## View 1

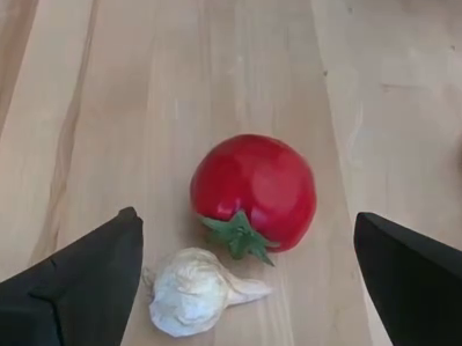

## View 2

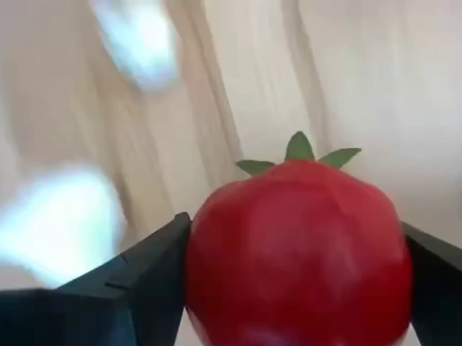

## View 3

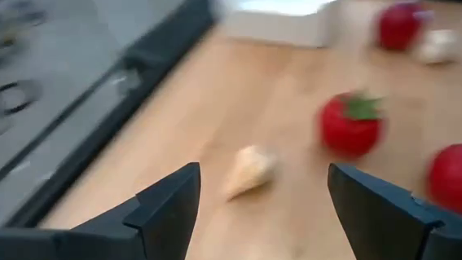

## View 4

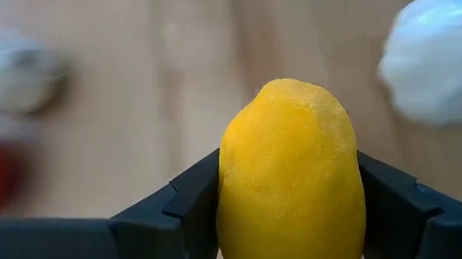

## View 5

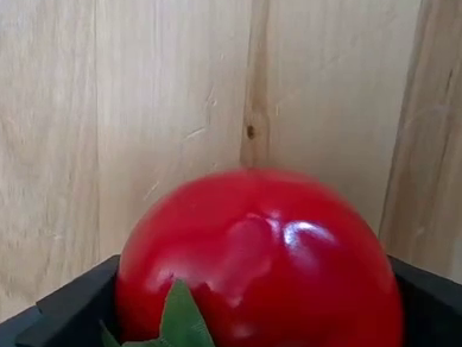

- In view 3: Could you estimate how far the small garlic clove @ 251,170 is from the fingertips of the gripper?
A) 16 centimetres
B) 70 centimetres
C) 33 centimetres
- A
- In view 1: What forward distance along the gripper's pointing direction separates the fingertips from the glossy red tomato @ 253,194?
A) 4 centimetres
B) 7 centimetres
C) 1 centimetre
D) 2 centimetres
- B
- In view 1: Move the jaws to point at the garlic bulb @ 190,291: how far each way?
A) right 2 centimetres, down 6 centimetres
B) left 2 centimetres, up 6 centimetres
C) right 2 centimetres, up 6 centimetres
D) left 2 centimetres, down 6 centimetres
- D
